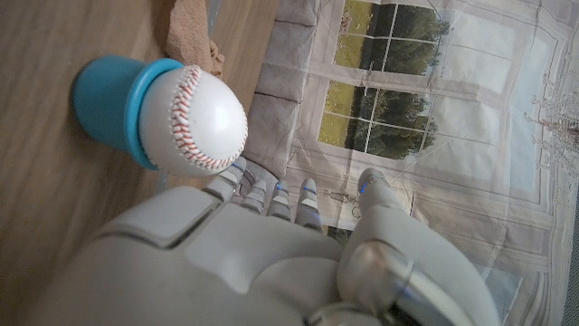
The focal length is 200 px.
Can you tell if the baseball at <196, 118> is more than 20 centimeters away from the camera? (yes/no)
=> no
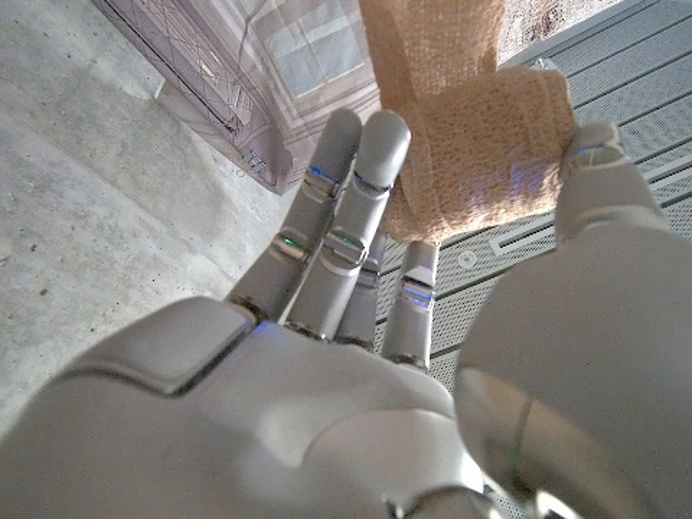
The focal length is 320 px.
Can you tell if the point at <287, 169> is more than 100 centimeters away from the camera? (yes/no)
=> no
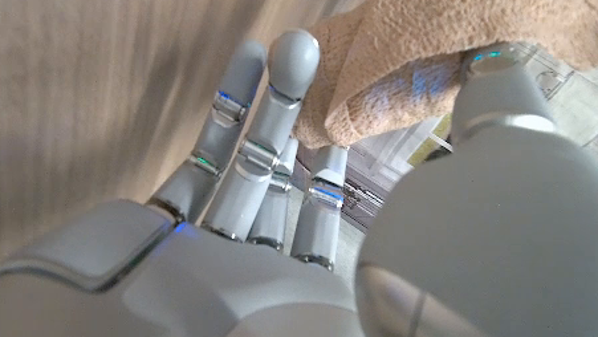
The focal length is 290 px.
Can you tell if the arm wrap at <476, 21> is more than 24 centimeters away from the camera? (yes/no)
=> no
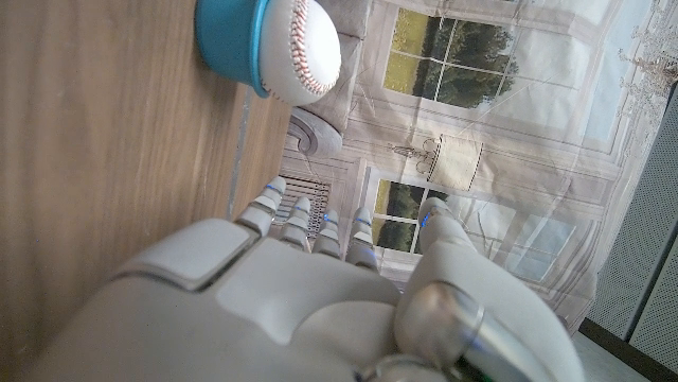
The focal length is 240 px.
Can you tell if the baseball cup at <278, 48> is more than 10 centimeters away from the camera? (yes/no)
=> yes
